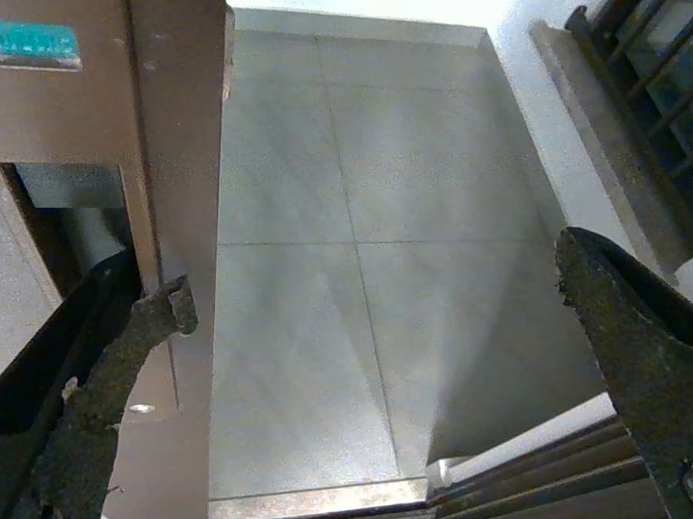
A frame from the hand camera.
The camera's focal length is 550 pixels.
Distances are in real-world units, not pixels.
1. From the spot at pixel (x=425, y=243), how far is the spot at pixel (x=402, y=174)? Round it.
~0.2 m
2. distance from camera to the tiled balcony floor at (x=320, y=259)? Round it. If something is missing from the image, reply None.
~1.4 m
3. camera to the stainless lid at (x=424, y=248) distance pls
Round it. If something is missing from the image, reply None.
None
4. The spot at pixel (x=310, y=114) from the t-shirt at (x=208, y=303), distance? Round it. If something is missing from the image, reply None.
None
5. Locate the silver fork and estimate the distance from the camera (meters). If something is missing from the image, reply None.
None
